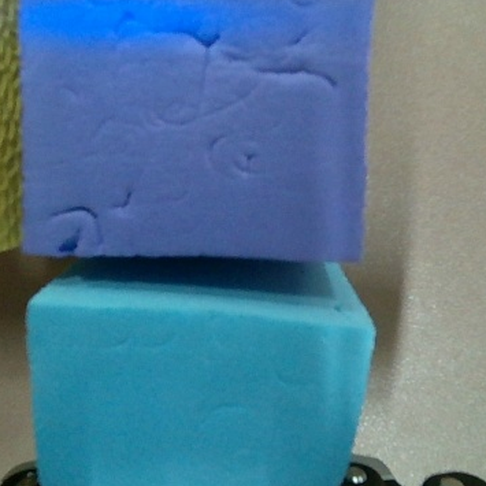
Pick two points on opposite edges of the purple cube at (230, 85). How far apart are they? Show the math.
Actual size ≈ 5.8 cm
Endpoints: (22, 82), (366, 88)
Size in the image = √((366 - 22)² + (88 - 82)²) = 344 px
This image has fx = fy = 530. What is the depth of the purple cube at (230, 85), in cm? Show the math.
Distance from the camera = focal length × actual size / size in the image = 530 × 5.8 / 344 = 8.9 cm
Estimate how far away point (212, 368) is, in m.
0.090
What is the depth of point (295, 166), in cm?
8.9
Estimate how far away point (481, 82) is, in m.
0.144
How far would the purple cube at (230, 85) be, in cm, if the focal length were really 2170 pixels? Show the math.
Distance from the camera = focal length × actual size / size in the image = 2170 × 5.8 / 344 = 36.6 cm
